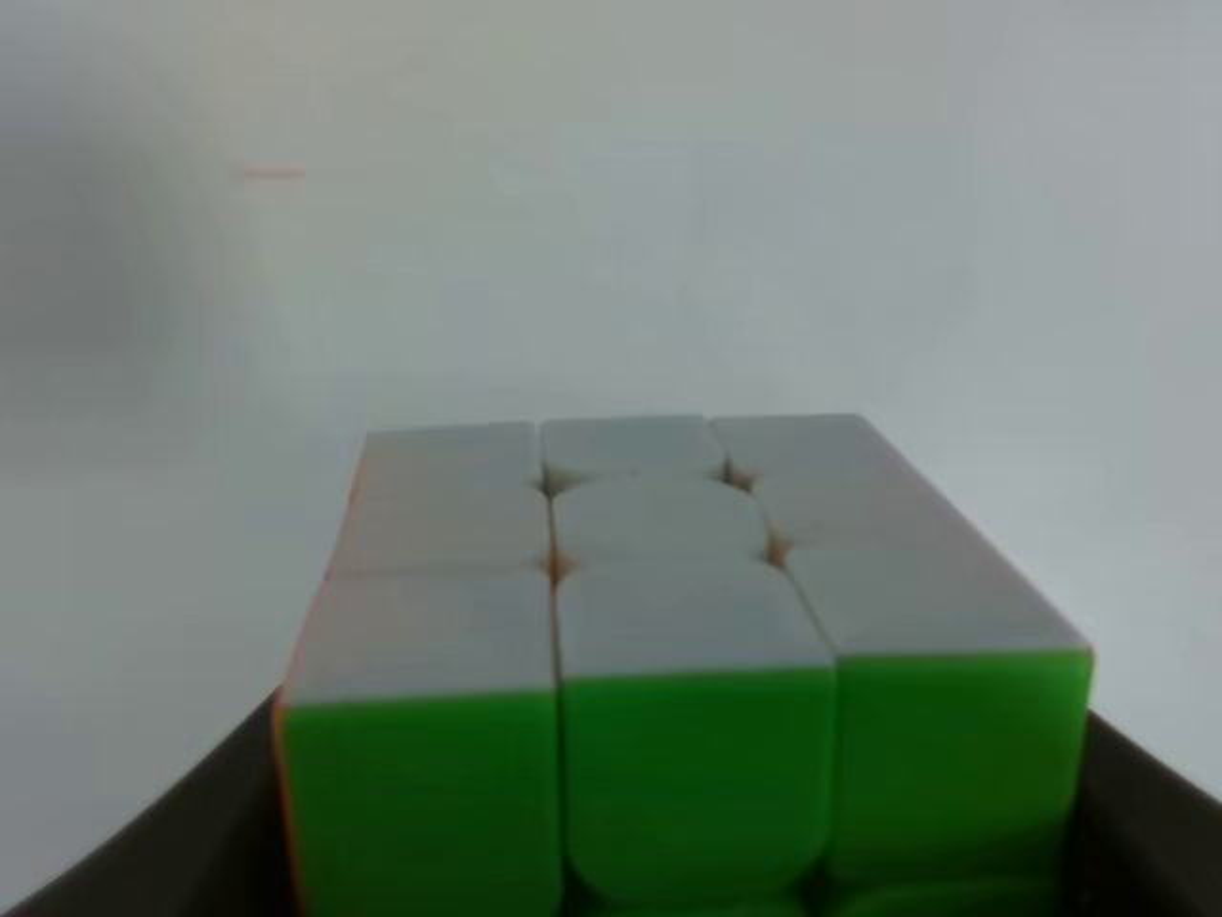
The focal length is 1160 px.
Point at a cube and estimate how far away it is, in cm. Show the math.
Location: (697, 677)
Endpoints: (564, 737), (833, 727)
Size in pixels = √((833 - 564)² + (737 - 727)²) = 269 px
True size ≈ 1.8 cm
Distance from the camera = focal length · true size / size in pixels = 1160 · 1.8 / 269 = 7.8 cm
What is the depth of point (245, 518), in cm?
24.0
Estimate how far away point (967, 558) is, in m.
0.091
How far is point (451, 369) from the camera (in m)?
0.247
